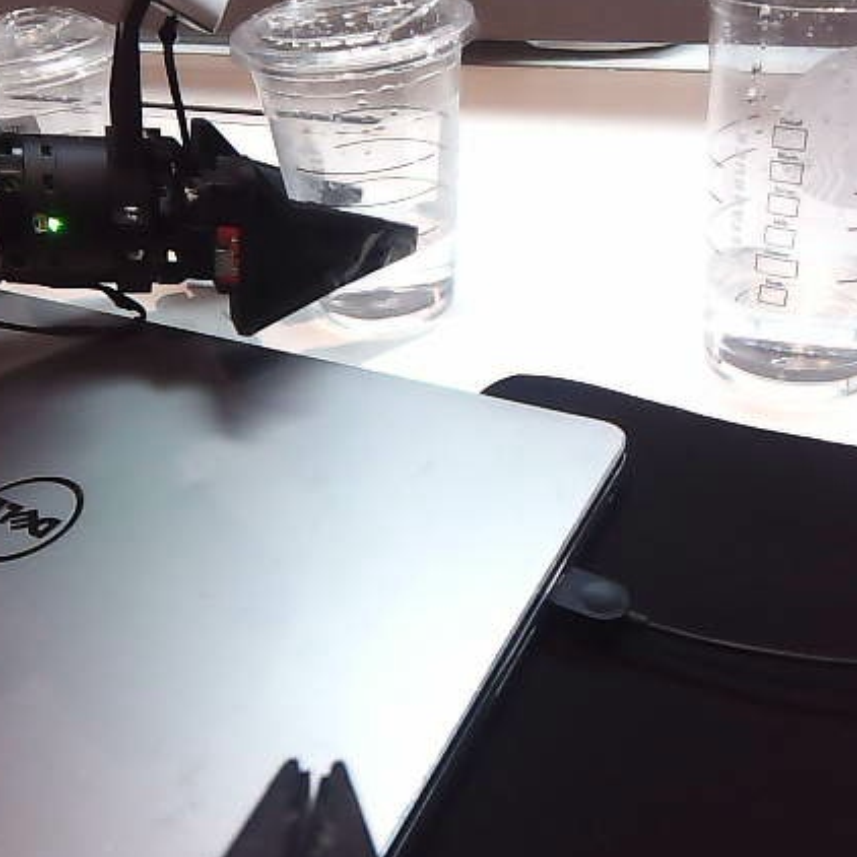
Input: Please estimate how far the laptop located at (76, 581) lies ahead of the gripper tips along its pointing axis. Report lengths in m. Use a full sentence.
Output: The along-axis distance from the fingertips to the laptop located at (76, 581) works out to 0.143 meters.
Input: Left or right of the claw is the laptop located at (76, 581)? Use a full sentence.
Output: Relative to my fingers, the laptop located at (76, 581) is on my left.
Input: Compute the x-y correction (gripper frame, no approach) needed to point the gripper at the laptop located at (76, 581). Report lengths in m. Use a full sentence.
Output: In the gripper frame, pointing the fingers straight at the laptop located at (76, 581) calls for a shift of 0.089 meters left and 0.092 meters down.
